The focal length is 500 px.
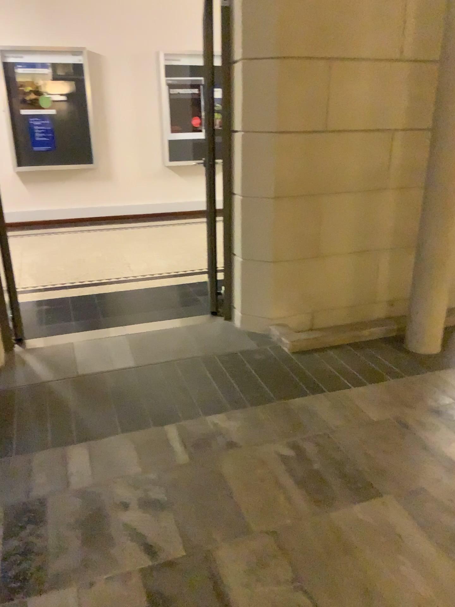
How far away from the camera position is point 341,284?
11.5ft

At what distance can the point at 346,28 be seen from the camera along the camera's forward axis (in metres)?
2.92

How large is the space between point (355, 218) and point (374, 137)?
52 cm

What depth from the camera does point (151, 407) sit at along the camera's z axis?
8.45 ft

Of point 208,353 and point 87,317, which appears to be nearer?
point 208,353

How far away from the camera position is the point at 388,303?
367 centimetres

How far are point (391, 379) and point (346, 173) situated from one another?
4.36 ft

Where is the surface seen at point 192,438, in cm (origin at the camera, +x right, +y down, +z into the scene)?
(-16, 66, 234)

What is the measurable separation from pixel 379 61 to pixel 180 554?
9.44ft

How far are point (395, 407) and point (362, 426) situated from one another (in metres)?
0.26

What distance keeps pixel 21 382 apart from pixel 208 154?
187 cm

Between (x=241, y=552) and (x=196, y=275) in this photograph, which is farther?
(x=196, y=275)

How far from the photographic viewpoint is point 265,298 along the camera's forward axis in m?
3.35

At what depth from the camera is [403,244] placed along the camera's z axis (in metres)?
3.56

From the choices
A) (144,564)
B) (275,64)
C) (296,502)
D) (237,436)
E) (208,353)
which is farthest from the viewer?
(208,353)

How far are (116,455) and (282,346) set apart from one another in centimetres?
137

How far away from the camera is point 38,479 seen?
6.79 feet

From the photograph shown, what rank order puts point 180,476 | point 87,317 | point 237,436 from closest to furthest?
point 180,476, point 237,436, point 87,317

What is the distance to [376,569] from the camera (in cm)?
167

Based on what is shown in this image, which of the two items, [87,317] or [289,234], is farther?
[87,317]

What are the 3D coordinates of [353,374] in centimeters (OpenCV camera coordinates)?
(73, 45, 291)

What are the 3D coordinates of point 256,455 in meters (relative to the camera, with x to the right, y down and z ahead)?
(0.13, 0.70, 2.23)

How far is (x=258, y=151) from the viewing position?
10.0 feet
